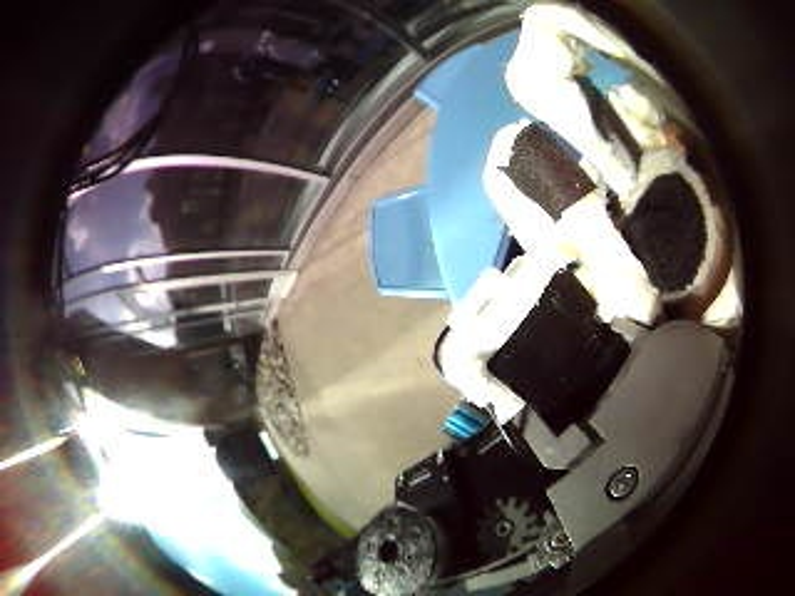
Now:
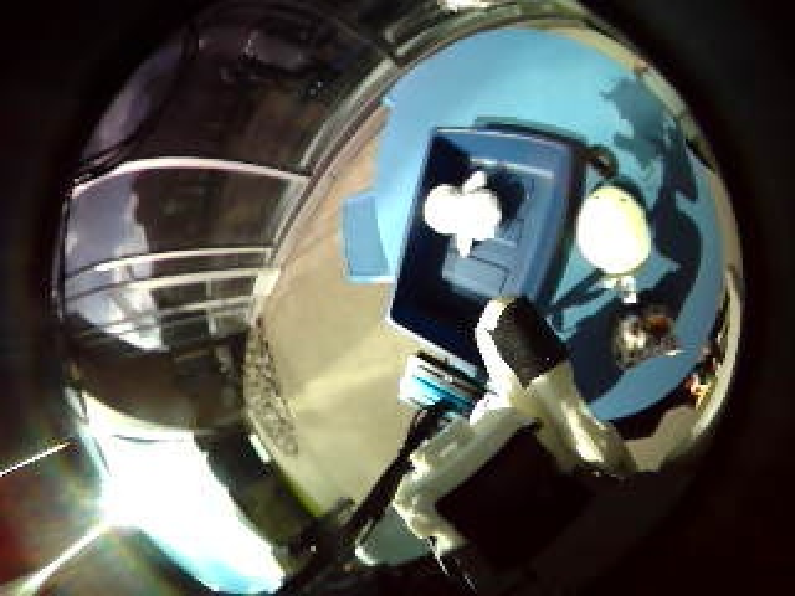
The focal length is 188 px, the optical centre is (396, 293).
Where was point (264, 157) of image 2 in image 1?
[282, 156]
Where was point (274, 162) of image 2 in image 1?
[292, 162]
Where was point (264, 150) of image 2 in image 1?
[281, 149]
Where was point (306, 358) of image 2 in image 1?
[323, 364]
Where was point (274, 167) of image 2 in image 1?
[293, 167]
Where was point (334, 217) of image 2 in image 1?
[355, 220]
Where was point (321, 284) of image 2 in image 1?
[341, 289]
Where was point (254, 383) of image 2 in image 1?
[267, 383]
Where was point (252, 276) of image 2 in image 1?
[268, 279]
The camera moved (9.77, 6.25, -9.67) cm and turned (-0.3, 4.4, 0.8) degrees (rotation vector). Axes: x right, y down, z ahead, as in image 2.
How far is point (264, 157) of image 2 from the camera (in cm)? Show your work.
In image 1: (282, 156)
Lens distortion: too large to triangulate
Depth by eye ≈ 113.5 cm
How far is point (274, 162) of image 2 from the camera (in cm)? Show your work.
In image 1: (292, 162)
Lens distortion: too large to triangulate
Depth by eye ≈ 123.8 cm
